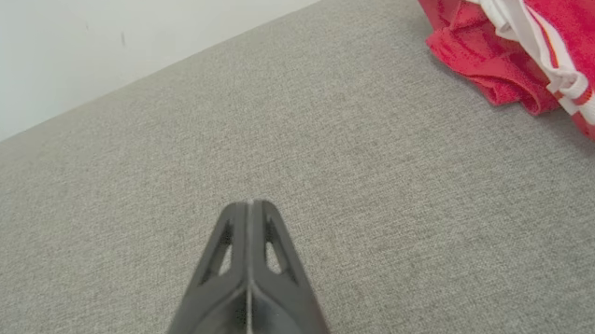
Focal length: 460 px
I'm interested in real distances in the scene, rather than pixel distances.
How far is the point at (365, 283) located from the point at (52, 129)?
0.378 metres
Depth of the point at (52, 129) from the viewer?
0.440 metres
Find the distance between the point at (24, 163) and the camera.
0.383 metres
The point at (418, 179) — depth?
0.219 metres
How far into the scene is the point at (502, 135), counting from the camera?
0.223 metres
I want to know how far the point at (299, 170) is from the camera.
0.247 metres
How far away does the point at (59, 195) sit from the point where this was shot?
0.315 metres
